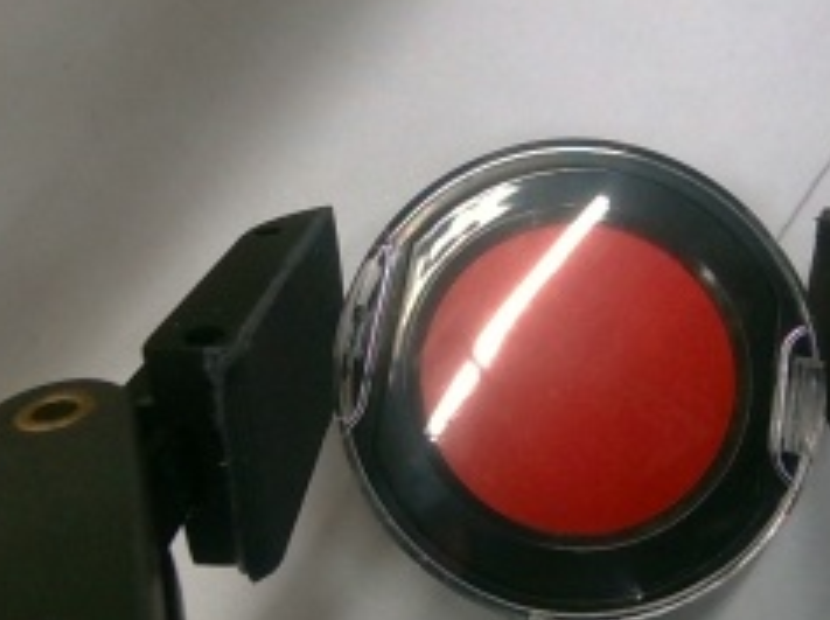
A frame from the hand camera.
How wide is the red disc, for grasping purposes? Use millimetres. Roughly is fine. Just the number.

36

i need the depth for the red disc
Use millimetres. Roughly is fine. Just the number.

89

